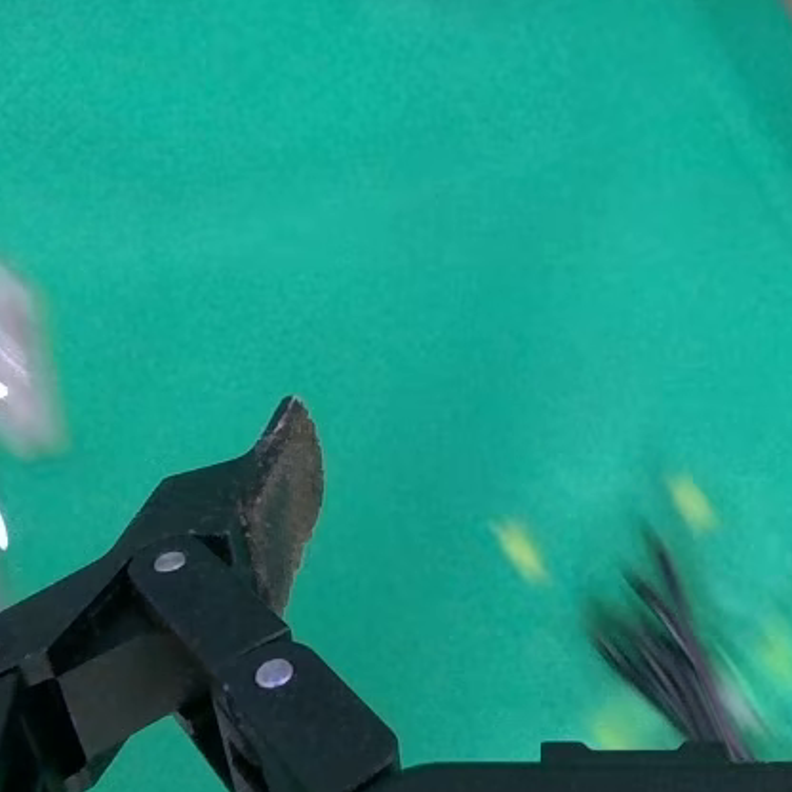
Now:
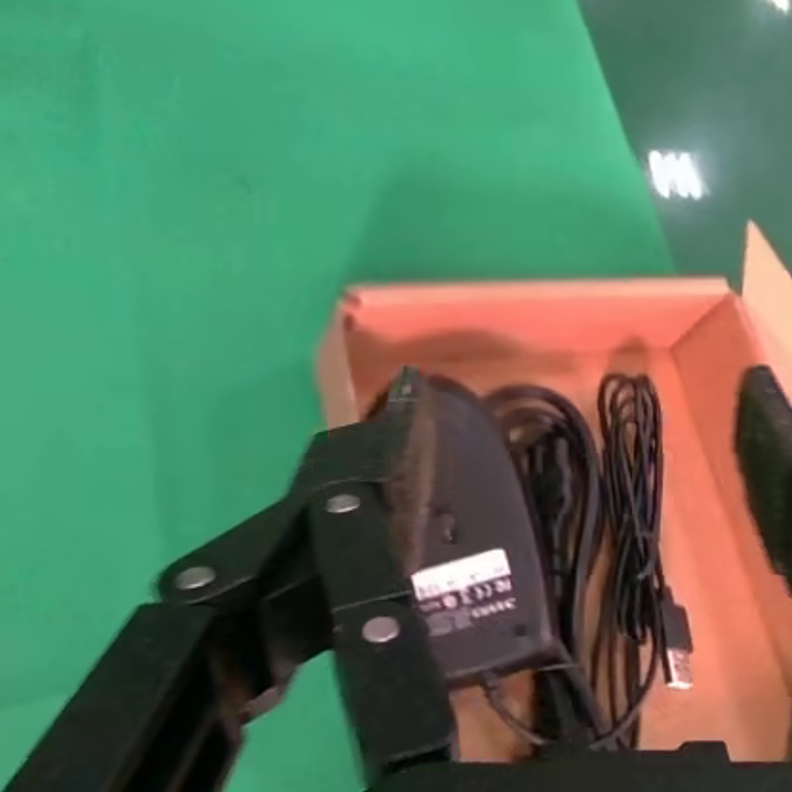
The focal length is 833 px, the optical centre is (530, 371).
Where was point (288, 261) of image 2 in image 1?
out of view
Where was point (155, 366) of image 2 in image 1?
out of view
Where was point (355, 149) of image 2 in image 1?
out of view
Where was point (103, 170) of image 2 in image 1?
out of view
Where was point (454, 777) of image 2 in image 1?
on the gripper
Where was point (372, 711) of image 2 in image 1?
on the gripper
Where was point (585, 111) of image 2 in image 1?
out of view
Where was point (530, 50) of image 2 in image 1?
out of view
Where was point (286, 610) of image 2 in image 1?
on the gripper
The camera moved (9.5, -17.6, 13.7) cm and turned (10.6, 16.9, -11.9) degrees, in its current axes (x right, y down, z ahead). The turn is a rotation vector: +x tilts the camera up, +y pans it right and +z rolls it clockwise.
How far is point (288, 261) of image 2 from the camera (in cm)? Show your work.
Same point in image 1: out of view, so can't triangulate
Depth by eye ≈ 37.0 cm
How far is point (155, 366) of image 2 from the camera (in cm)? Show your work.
Same point in image 1: out of view, so can't triangulate
Depth by eye ≈ 31.8 cm
